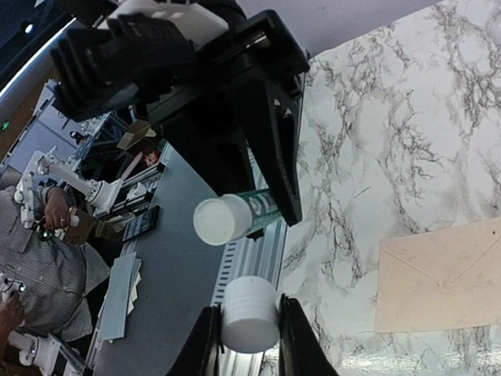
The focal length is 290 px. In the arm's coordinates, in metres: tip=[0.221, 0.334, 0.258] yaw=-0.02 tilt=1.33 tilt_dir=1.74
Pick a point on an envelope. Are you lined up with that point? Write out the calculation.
Envelope: at (447, 279)
Where the gripper would land if it went straight down: (241, 319)
Offset right in the image ≈ 0.079 m
Offset up in the image ≈ 0.060 m
Image right, in the arm's axes = (cos(yaw), sin(yaw)) = (cos(-0.02), sin(-0.02)) = (1.000, -0.020)
Image up, in the arm's axes = (-sin(yaw), cos(yaw)) = (0.020, 1.000)
Move = offset right * image right + offset up * image up = 0.079 * (1.000, -0.020) + 0.060 * (0.020, 1.000) = (0.080, 0.058) m
Goal = tip + move = (0.221, 0.334) + (0.080, 0.058) = (0.301, 0.392) m
Distance to move = sqrt(0.080^2 + 0.058^2) = 0.099 m
Lined up (within 0.02 m)? 0.099 >= 0.02, so no
